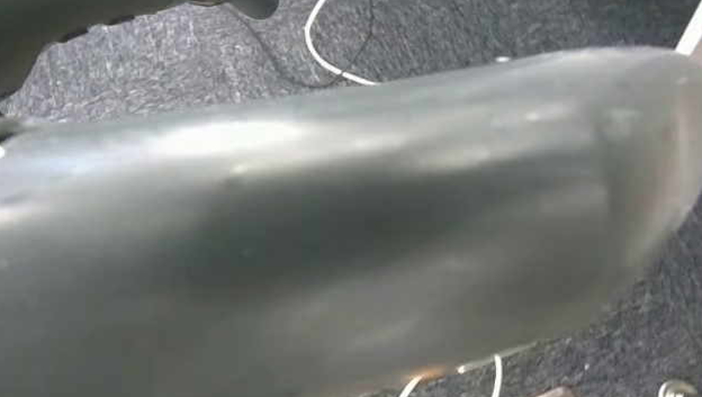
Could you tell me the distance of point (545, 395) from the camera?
0.570m

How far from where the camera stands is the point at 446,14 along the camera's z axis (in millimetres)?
779

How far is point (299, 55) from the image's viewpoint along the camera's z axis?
783mm

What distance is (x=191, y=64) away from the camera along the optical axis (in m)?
0.808

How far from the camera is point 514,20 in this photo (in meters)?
0.760

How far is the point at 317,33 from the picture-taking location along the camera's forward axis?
78.6cm

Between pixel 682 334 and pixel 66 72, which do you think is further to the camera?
pixel 66 72

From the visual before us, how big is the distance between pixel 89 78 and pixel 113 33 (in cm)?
9.5

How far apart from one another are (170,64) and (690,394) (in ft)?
2.816

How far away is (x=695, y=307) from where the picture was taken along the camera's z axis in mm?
584

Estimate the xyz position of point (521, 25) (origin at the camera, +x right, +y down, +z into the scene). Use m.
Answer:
(0.271, -0.275, 0.756)

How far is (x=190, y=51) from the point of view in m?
0.816

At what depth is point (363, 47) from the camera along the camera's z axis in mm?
771

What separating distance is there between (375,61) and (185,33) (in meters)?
0.342

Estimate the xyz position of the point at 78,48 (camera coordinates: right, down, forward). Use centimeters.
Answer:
(-49.1, -26.9, 85.0)

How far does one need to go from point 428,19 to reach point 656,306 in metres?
0.522

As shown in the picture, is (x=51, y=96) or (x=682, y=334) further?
(x=51, y=96)

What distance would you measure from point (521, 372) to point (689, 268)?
0.246 m

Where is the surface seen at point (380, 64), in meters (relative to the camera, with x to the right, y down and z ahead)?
(0.047, -0.212, 0.759)

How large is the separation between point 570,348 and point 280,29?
2.088 feet
